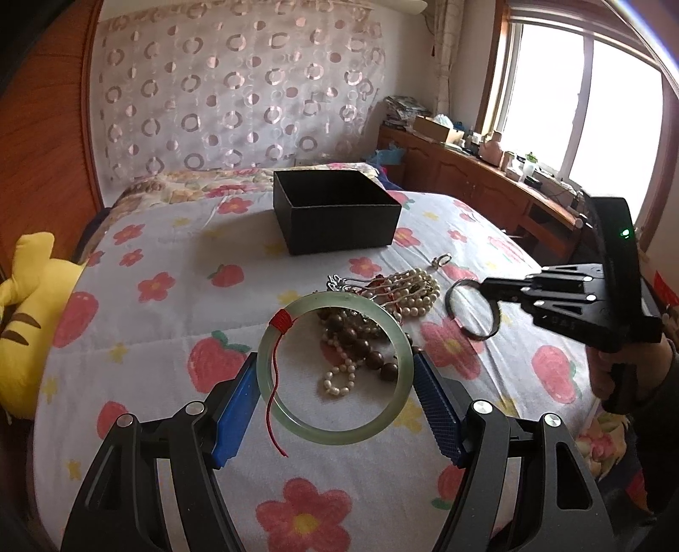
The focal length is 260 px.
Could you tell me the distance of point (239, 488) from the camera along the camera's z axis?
0.11m

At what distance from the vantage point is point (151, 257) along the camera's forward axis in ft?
0.81

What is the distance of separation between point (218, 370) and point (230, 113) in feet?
6.71

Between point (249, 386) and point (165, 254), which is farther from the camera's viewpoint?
point (165, 254)

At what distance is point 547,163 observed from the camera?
123.9 centimetres

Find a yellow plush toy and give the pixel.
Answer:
(26, 314)

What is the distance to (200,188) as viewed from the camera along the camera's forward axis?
3.348 feet

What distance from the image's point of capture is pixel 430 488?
12.2 centimetres

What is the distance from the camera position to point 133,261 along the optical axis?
0.779 feet

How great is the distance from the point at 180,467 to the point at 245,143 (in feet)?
7.10

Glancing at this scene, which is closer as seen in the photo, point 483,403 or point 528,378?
point 483,403

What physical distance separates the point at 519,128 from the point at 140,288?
7.512ft

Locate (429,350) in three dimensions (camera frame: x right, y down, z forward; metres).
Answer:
(0.076, 0.052, 0.207)

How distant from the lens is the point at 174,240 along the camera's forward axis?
10.82 inches

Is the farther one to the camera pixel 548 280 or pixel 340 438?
pixel 548 280

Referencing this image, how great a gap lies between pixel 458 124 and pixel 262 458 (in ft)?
7.58

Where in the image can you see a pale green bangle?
[335, 368]

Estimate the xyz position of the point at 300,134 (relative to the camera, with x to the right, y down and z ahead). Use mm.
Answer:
(-316, -1250, 1843)

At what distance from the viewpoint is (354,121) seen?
6.181ft

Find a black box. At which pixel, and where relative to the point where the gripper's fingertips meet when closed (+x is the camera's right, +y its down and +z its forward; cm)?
(335,210), offset (-0.3, -11.3, 12.5)
